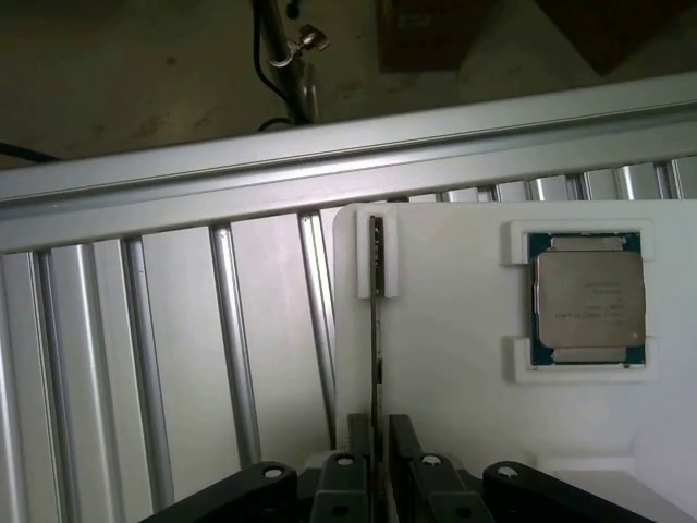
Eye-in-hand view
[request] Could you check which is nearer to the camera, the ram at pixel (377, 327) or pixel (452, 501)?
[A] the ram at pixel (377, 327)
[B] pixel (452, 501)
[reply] [B]
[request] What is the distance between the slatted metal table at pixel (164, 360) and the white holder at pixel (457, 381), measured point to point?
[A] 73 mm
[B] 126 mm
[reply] [B]
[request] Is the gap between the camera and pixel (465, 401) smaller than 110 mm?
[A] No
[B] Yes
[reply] [A]
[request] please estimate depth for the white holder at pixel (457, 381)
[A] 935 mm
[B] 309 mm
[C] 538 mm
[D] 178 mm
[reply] [D]
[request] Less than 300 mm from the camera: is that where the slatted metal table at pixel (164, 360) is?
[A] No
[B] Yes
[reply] [B]
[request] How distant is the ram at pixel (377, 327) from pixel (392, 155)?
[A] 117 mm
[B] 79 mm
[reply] [B]
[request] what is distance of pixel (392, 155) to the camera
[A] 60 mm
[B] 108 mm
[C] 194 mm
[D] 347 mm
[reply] [C]
